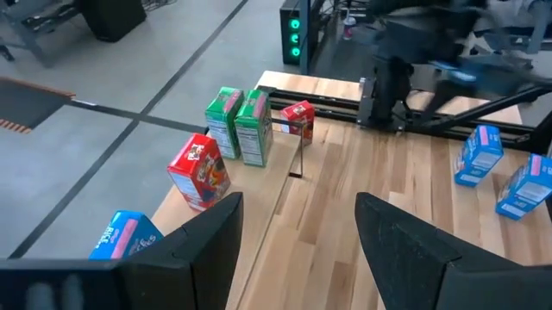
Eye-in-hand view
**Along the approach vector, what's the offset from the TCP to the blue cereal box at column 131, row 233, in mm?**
180 millimetres

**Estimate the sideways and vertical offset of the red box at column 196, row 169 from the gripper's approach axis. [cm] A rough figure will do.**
left by 12 centimetres, down by 9 centimetres

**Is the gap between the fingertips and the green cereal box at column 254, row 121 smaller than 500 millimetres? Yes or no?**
yes

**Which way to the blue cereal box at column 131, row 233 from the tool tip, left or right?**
left

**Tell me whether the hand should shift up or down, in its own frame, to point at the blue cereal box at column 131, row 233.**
down

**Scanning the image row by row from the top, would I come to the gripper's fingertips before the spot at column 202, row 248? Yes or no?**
yes

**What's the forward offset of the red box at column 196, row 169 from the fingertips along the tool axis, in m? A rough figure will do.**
0.26 metres

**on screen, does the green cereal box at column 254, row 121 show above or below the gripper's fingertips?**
above

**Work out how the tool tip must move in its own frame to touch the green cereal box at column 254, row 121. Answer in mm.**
left by 48 millimetres, down by 41 millimetres, forward by 332 millimetres

